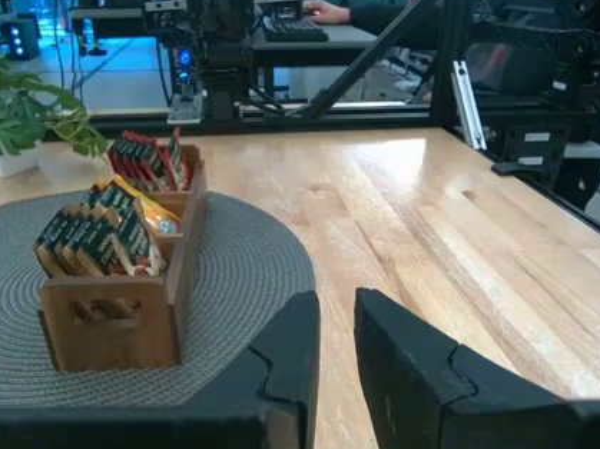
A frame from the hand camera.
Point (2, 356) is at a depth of 291 mm.
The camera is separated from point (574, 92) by 823 mm.
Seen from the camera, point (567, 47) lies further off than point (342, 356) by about 504 mm.
